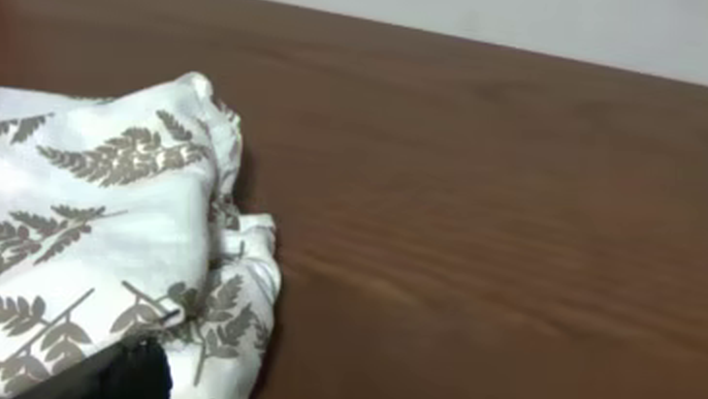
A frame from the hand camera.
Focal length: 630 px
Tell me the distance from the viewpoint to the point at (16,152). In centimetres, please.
31.6 cm
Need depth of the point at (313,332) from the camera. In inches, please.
12.2 in
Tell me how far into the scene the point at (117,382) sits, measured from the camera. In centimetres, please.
9.4 cm
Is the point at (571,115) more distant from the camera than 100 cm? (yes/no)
No
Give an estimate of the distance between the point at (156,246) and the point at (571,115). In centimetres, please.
34.7 cm
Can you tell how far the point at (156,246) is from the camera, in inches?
10.3 in
